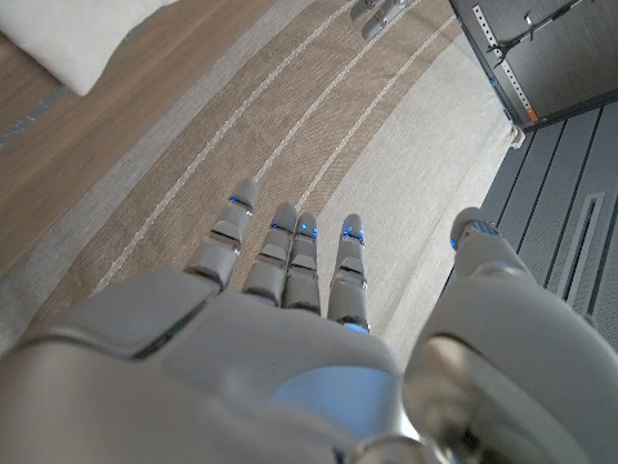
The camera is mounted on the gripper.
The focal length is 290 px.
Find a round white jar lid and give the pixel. No round white jar lid visible
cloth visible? Yes
